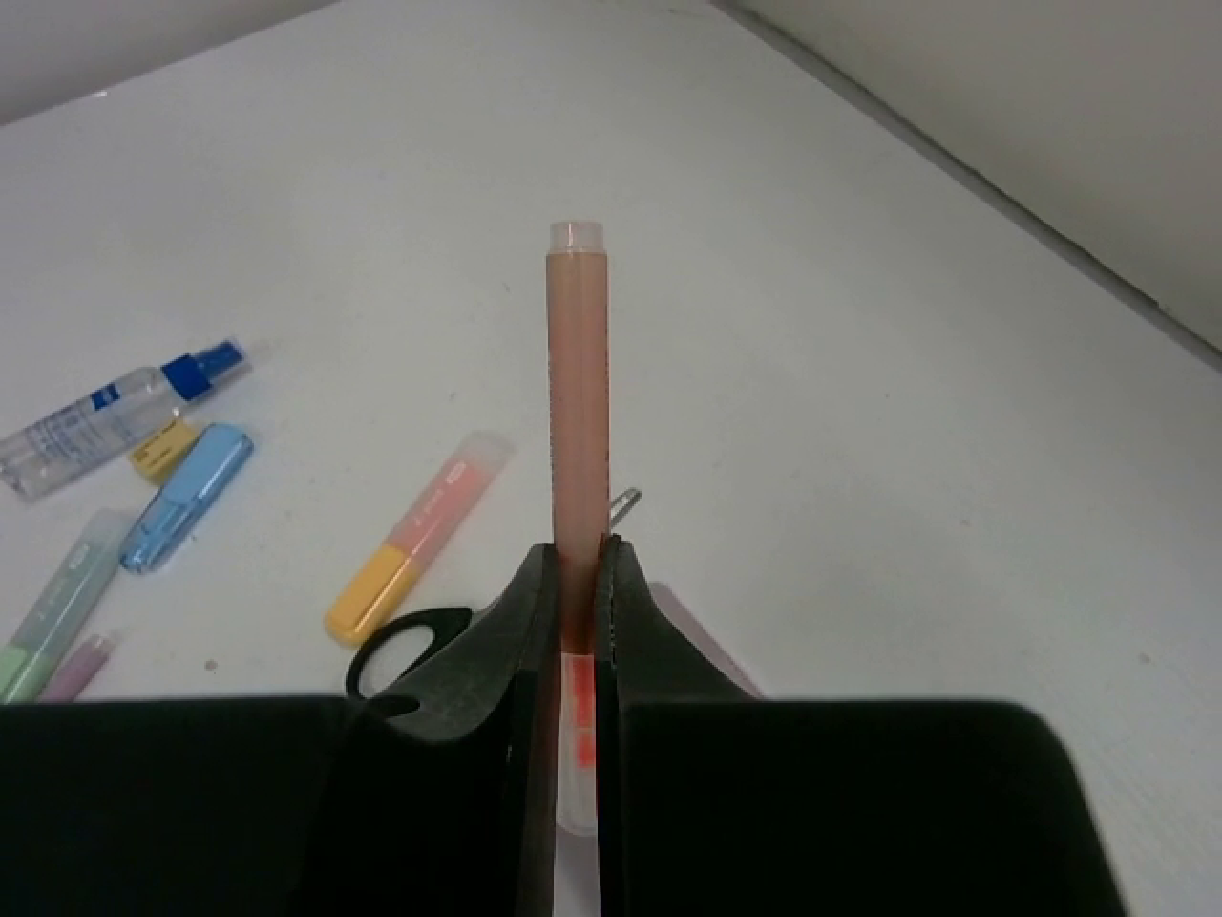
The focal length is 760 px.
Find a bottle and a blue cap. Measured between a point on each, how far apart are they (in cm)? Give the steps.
Bottle: at (62, 447), depth ≈ 38.1 cm
Blue cap: at (193, 373), depth ≈ 40.4 cm
Gap across the image ≈ 6.8 cm
Depth gap = 40.4 − 38.1 = 2.3 cm
Distance = √(gap across the image² + depth gap²) = √(6.8² + 2.3²) = 7.2 cm
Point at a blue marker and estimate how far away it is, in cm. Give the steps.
Pixel: (222, 449)
Edges: (131, 570), (238, 429)
Span in the image = √((238 − 131)² + (570 − 429)²) = 177 px
True span ≈ 8.4 cm
Depth = focal length × true span / span in the image = 760 × 8.4 / 177 = 36.1 cm
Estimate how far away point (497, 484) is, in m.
0.37
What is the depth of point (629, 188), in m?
0.48
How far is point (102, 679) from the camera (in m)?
0.34
